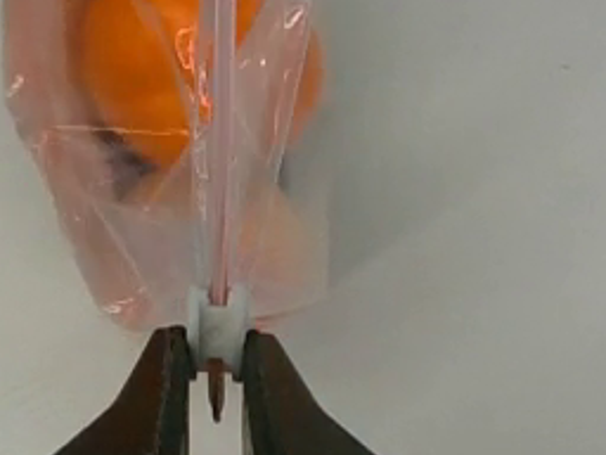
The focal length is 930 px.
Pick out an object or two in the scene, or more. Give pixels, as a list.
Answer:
- food (171, 55)

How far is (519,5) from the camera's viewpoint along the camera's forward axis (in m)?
0.493

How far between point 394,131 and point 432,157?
2.3 cm

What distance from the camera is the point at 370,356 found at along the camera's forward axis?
17.12 inches

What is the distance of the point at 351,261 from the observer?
444 mm

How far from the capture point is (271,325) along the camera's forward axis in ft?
1.415

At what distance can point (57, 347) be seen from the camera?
41.2cm

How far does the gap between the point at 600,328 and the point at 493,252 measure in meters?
0.062

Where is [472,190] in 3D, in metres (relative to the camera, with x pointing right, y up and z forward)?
(0.082, 0.018, 0.463)

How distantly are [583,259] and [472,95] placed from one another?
9.7 centimetres

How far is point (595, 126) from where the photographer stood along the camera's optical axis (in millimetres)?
483

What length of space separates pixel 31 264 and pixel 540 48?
27.8 cm

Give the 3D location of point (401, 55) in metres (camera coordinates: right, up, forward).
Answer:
(0.049, 0.087, 0.475)

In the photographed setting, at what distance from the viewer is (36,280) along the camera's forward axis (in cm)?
41.7

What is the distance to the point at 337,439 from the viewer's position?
0.326ft
